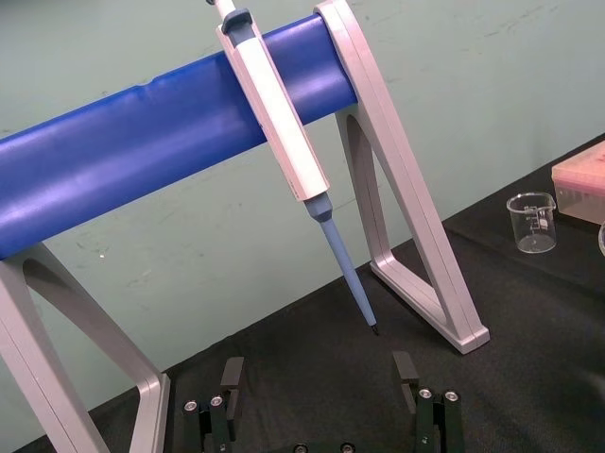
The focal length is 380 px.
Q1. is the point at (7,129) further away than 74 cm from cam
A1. No.

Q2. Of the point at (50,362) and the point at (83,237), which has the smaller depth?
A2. The point at (50,362).

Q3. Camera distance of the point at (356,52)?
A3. Approx. 25.5 cm.

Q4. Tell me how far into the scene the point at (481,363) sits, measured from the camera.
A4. Approx. 25.7 cm.

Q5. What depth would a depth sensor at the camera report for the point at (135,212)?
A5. Approx. 61.7 cm.

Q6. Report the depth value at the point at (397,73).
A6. Approx. 68.4 cm.

